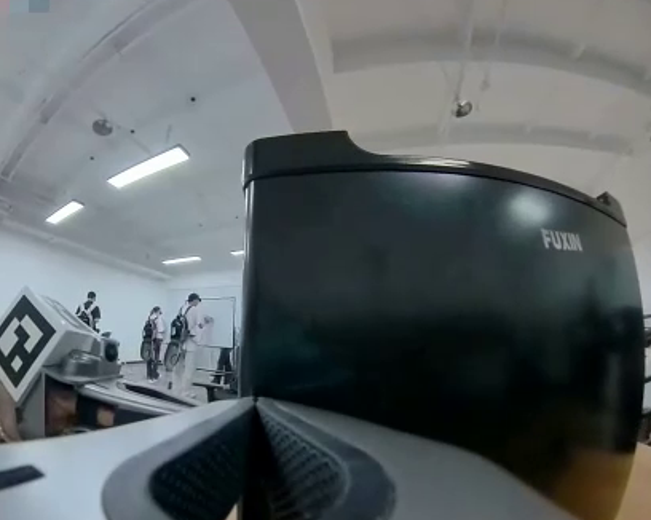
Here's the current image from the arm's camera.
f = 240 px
Which of point (123, 141) and point (198, 189) is the camera farther from?
point (198, 189)

Camera distance of point (205, 141), in feet? A rough figure will do.
10

Please give distance of point (205, 141) from point (198, 189). Give it in feet. A rough figure will do.
5

What's the distance to point (217, 396) from the camera position, in feet? A rough figure will do.
6

Tell me how far into the scene point (115, 157) sits, measured from the camera. Give it in feet. A rough figure will do.
9

Tell me the distance from the viewpoint to point (149, 244). Give it in feet. A rough figure will do.
19

